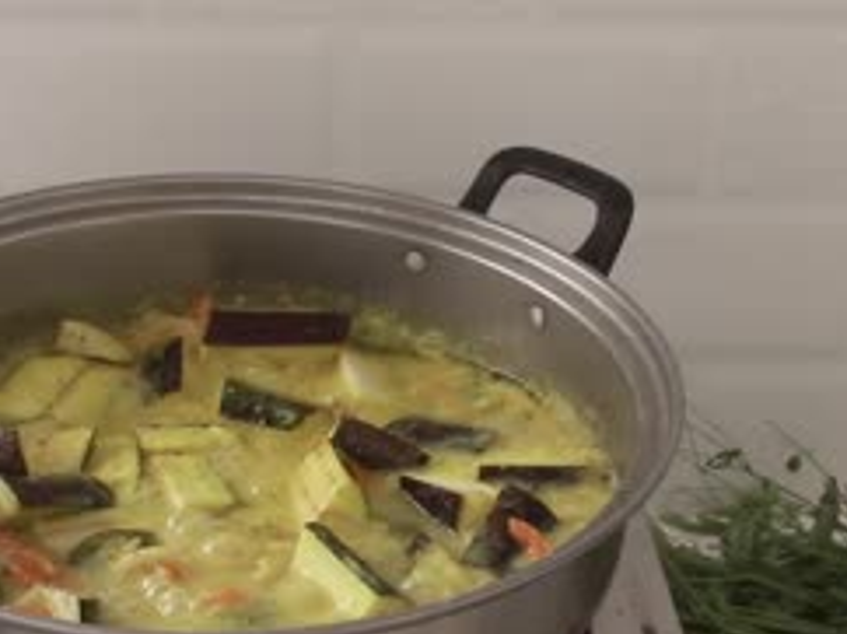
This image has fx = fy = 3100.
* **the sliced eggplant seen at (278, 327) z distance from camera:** 44.7 in
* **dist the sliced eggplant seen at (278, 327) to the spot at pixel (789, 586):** 8.7 in
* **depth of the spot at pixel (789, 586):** 46.7 in
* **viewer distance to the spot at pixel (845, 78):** 47.2 in
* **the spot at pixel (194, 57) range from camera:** 45.7 in
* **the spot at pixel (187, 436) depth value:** 42.7 in
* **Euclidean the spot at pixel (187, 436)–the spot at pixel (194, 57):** 6.3 in
